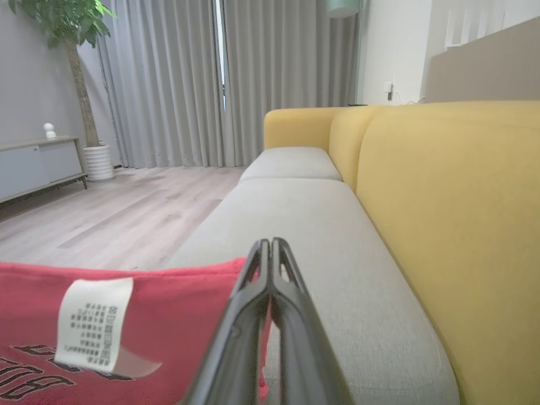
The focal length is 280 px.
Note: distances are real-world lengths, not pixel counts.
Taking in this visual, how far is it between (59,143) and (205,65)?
5.648 feet

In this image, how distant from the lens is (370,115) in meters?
1.288

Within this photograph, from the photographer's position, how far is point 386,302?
0.465 meters

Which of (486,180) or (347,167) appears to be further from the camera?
(347,167)

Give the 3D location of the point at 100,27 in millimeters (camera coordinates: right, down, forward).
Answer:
(-1527, -1578, 2539)

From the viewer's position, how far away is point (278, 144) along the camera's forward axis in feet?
8.279

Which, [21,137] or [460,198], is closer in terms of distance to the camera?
[460,198]

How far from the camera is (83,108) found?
2818 millimetres

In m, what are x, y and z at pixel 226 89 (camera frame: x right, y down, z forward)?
(-0.502, -1.290, 3.280)

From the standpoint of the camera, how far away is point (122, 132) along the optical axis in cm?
355.2

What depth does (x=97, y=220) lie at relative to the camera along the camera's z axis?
72.54 inches

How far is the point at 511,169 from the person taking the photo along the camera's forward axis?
35.9cm

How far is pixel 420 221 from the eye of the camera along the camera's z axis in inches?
23.16

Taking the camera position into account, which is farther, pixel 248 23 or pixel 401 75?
pixel 248 23

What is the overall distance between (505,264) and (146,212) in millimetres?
2016

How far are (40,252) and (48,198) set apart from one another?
124.0 centimetres

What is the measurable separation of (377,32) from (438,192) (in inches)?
86.51

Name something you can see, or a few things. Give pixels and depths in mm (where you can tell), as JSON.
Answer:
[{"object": "sofa", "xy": [311, 225], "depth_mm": 755}, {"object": "label", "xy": [93, 323]}]
